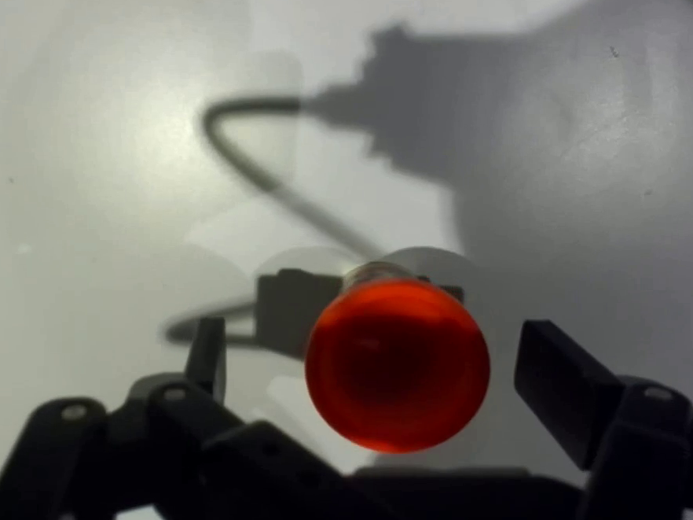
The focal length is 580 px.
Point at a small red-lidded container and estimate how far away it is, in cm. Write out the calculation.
Location: (397, 370)
Edges: (305, 365), (489, 365)
Apparent size = 489 - 305 = 184 px
Physical size ≈ 5.1 cm
Distance = focal length × physical size / apparent size = 580 × 5.1 / 184 = 16.1 cm
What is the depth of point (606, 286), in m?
0.204
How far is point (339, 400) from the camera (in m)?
0.167
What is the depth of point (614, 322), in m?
0.207
